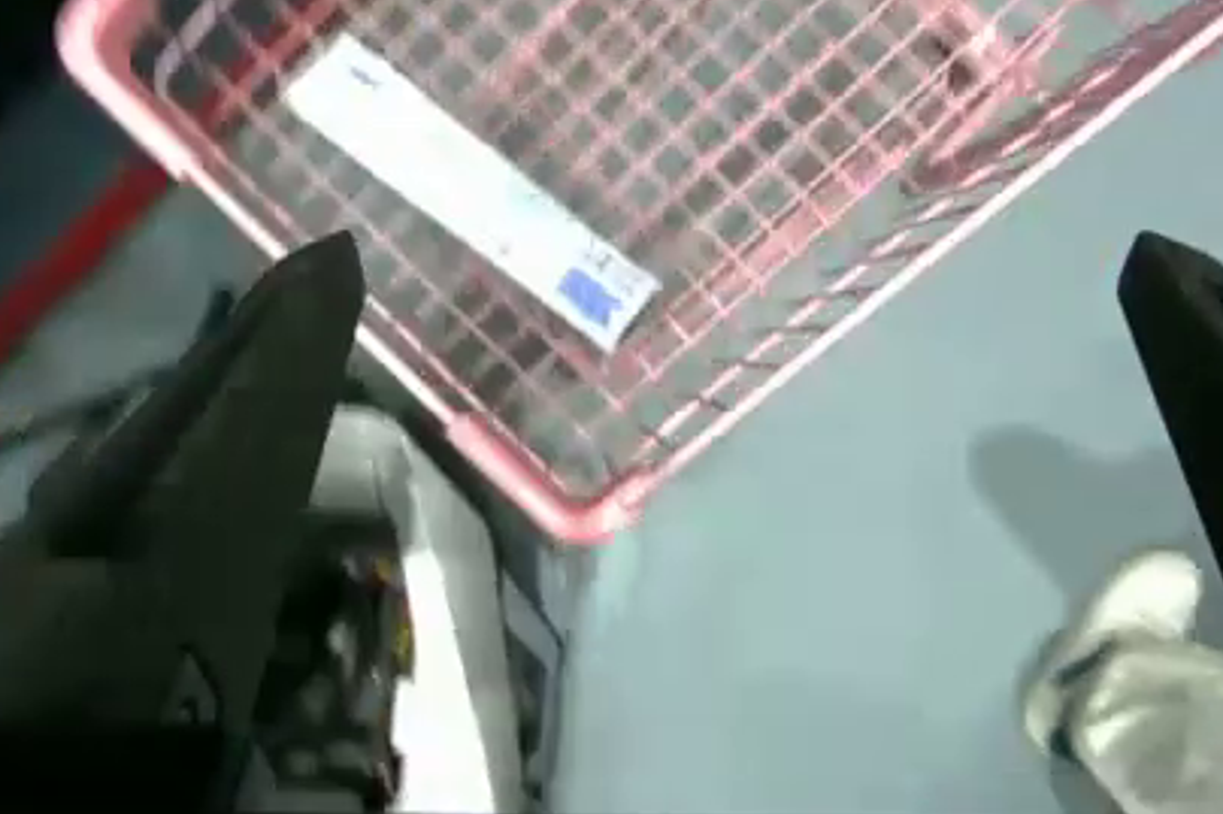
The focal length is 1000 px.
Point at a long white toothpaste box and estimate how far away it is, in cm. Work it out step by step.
Position in the image: (355, 101)
Opposite edges: (313, 65), (631, 322)
Apparent size = √((631 − 313)² + (322 − 65)²) = 409 px
Actual size ≈ 19.8 cm
Distance = focal length × actual size / apparent size = 1000 × 19.8 / 409 = 48.4 cm
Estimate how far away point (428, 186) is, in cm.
48.1
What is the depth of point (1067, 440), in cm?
115.5
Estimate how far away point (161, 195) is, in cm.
111.0
